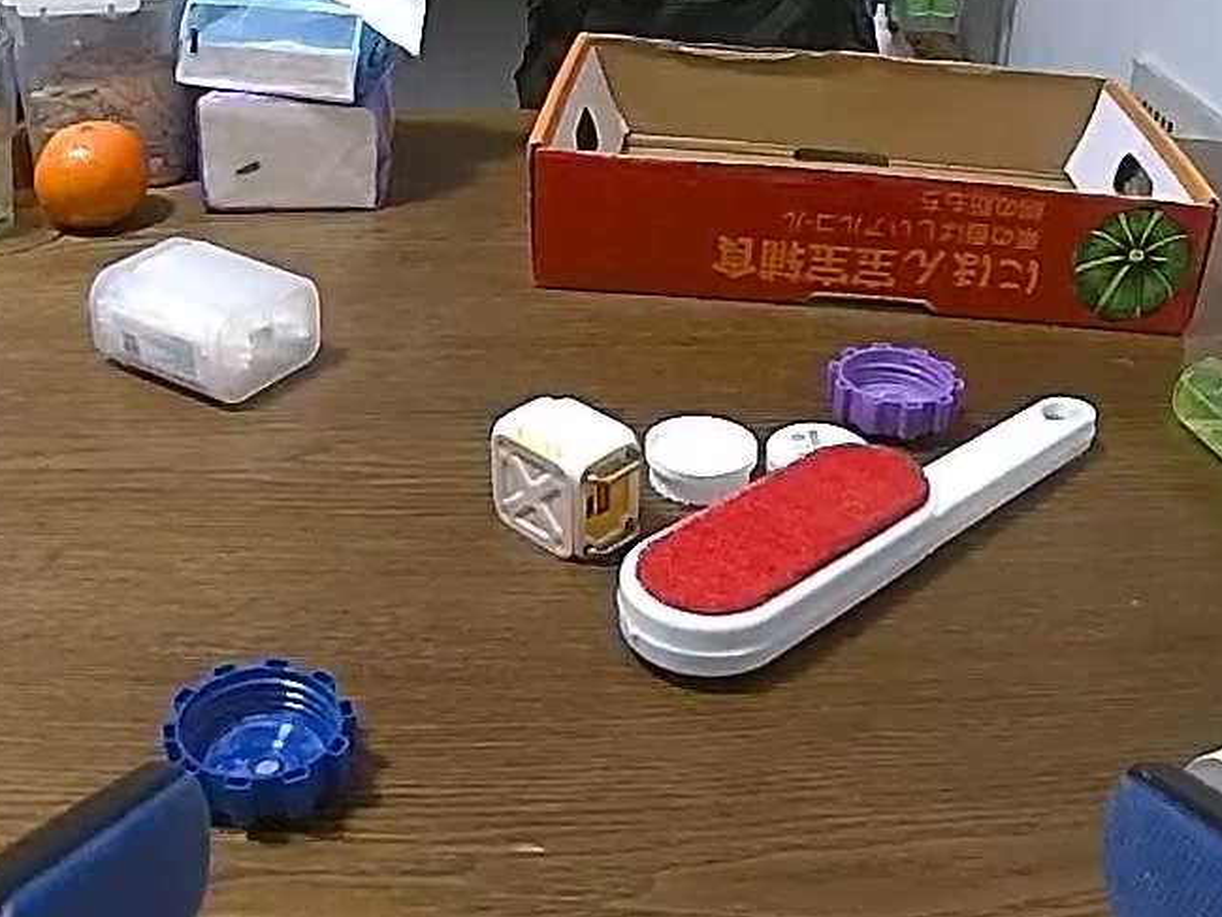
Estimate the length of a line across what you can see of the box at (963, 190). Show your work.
True span: about 32.6 cm
Edge pixels: (530, 157), (1217, 210)
Span in the image = sqrt((1217 - 530)^2 + (210 - 157)^2) = 689 px
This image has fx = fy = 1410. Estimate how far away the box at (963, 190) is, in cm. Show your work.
Distance = focal length * true span / span in the image = 1410 * 32.6 / 689 = 66.7 cm
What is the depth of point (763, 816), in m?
0.383
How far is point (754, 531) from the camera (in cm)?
45.2
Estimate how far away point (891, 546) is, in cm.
46.0
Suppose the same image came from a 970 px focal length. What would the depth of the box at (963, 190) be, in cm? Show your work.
Distance = focal length * true span / span in the image = 970 * 32.6 / 689 = 45.9 cm
